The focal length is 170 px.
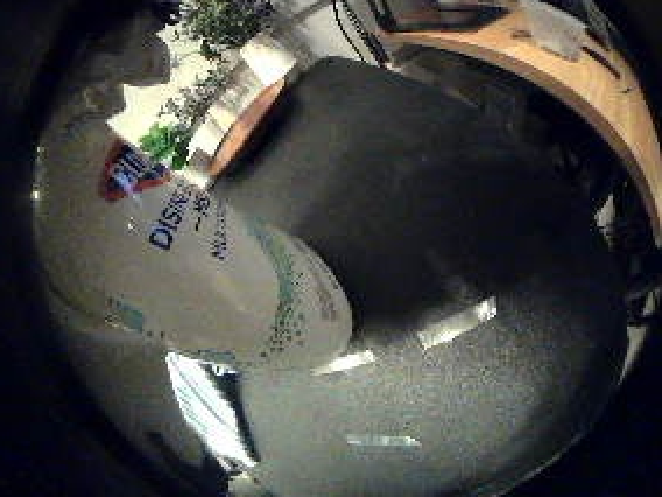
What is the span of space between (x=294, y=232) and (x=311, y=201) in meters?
0.031

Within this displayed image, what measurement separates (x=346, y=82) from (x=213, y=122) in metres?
0.400

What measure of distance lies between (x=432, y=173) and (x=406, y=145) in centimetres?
3.4

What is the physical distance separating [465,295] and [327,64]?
48.4cm

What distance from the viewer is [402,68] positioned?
37.3 centimetres

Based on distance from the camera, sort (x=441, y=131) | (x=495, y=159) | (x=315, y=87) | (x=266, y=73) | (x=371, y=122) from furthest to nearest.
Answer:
(x=266, y=73) > (x=315, y=87) > (x=371, y=122) > (x=441, y=131) > (x=495, y=159)

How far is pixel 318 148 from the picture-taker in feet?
0.566

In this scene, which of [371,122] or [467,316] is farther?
[371,122]

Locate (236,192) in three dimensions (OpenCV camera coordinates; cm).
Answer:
(-16.7, -9.0, 27.7)

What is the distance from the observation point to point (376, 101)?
0.456ft

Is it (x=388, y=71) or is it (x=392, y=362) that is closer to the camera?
(x=392, y=362)

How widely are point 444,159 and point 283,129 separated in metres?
0.261

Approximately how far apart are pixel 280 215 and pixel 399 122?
0.478 feet

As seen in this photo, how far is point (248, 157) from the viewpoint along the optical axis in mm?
299

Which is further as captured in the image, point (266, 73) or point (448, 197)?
point (266, 73)

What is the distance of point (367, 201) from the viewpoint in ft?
0.395

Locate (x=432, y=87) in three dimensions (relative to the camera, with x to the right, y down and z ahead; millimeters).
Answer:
(93, -147, 101)

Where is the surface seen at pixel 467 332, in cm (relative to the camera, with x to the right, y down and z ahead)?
(6.5, 4.6, 7.0)

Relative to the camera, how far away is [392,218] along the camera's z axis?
0.350 feet

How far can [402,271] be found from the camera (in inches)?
3.82

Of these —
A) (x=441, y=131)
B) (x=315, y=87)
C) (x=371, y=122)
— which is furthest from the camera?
(x=315, y=87)

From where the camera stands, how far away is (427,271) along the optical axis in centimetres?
8.8

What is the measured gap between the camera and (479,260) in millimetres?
72
